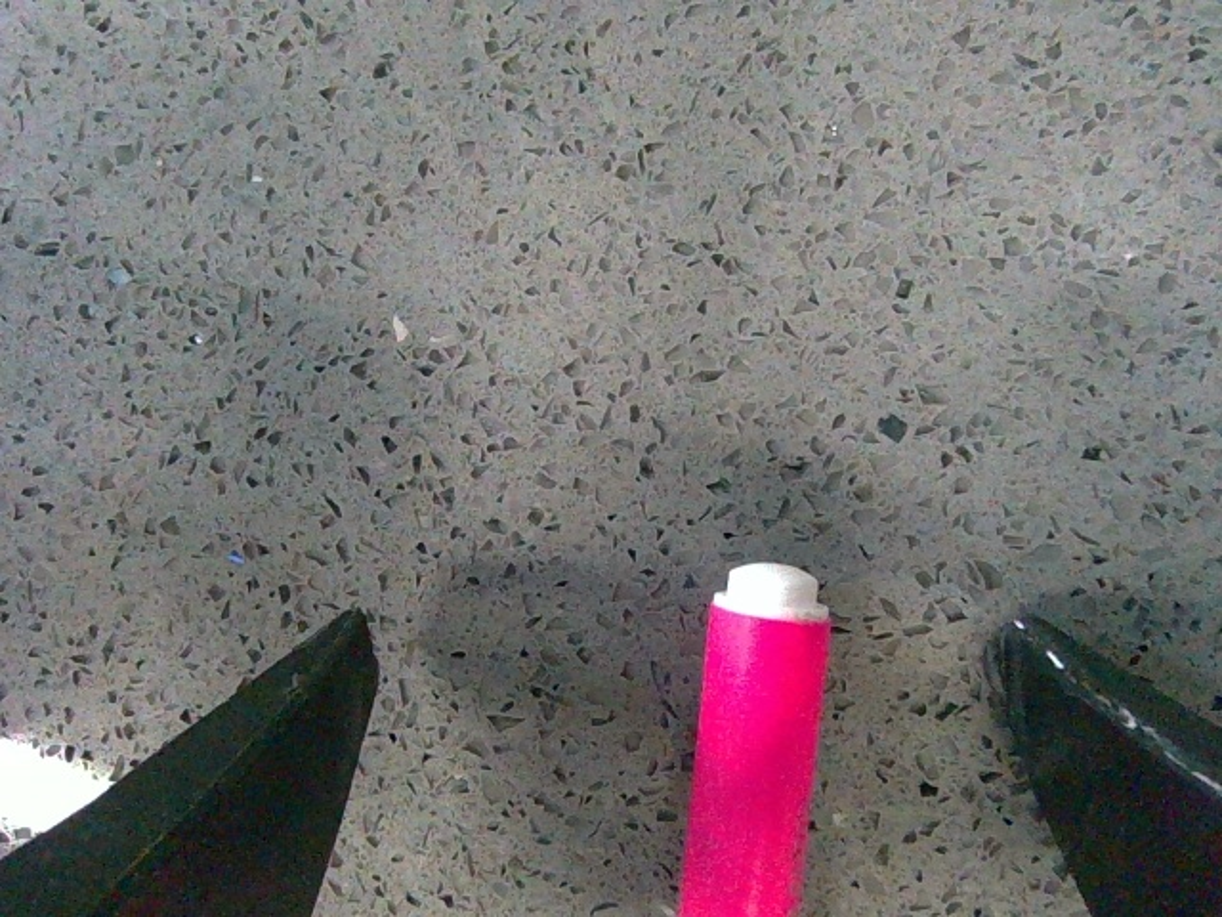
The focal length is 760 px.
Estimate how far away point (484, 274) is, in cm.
11.7
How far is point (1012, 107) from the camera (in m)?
0.11
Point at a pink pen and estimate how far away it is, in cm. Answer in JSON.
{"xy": [770, 625], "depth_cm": 9.4}
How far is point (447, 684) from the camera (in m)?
0.11
